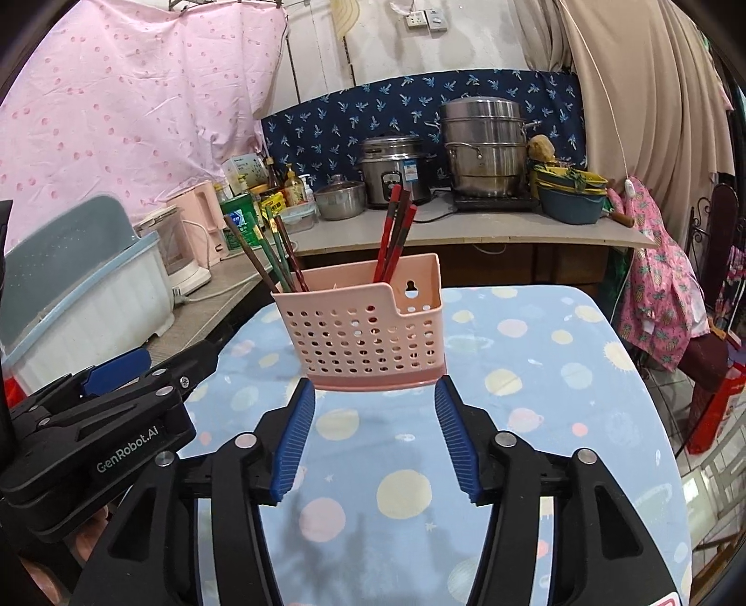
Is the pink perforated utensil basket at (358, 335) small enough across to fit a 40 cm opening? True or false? True
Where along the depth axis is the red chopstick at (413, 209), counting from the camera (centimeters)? 24.0 cm from the camera.
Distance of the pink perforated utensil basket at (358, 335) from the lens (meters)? Around 0.316 m.
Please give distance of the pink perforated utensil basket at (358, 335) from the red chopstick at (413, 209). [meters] It's about 0.147 m.
